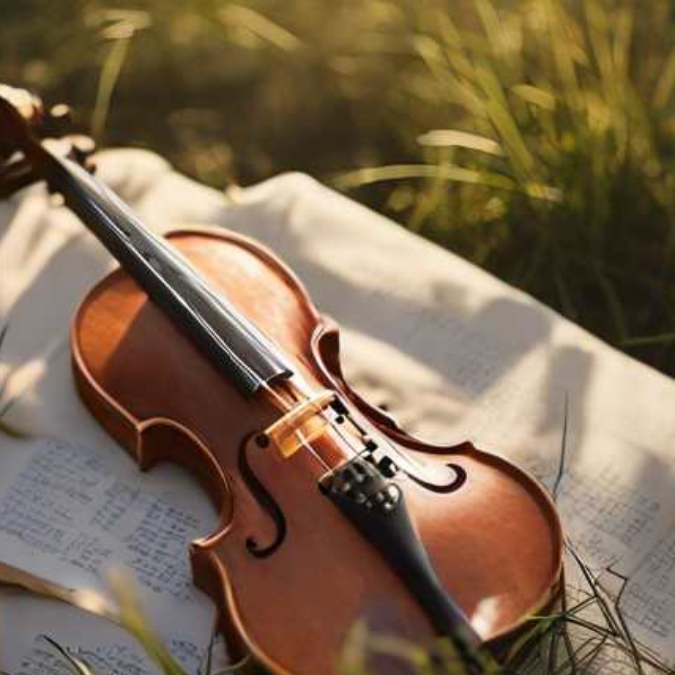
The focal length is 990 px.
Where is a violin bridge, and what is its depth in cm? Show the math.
Location: (302, 425)
Edge pixels: (278, 445), (335, 395)
Apparent span = √((335 - 278)² + (445 - 395)²) = 76 px
True span ≈ 4.9 cm
Distance from the camera = focal length × true span / apparent span = 990 × 4.9 / 76 = 63.8 cm
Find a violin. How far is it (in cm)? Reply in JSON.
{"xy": [281, 445], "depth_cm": 63.7}
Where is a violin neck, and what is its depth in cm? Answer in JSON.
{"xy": [158, 270], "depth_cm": 69.9}
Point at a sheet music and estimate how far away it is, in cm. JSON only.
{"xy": [35, 672], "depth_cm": 67.5}
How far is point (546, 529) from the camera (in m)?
0.609
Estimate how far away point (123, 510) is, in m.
0.729
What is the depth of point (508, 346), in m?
0.799
